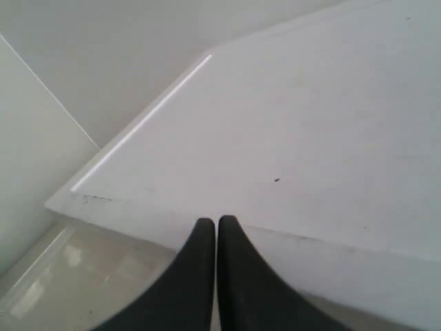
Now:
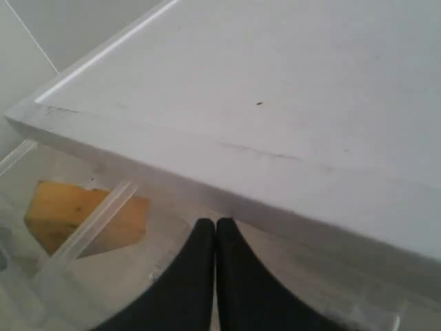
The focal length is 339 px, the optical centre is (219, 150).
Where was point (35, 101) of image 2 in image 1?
[71, 189]
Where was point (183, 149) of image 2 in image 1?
hidden
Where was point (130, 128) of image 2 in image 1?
[160, 214]
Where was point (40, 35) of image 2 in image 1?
[70, 115]
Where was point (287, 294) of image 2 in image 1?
on the gripper
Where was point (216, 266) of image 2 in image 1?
on the gripper
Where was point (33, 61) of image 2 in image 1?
[66, 138]
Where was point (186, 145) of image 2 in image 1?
hidden
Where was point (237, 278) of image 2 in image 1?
on the gripper
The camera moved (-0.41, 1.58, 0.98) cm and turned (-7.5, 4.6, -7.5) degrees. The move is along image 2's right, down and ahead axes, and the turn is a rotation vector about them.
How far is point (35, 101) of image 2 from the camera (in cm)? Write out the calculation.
In image 1: (71, 189)
Lens distortion: small
Without the rotation = (71, 189) rotated by (7.5, -4.6, 7.5) degrees = (37, 123)
Shift in y = 123 - 101 = 22 px
Pixels from centre = 123 - 150 = -27 px
Depth = (focal length × move down - pixels from centre × move ahead) / shift = (339 × 1.58 - (-27) × 0.98) / 22 = (535.62 - (-26.46)) / 22 = 562.08 / 22 = 25.5 cm
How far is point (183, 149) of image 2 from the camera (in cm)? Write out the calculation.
In image 1: hidden, so can't triangulate
Estimated depth ≈ 13.7 cm
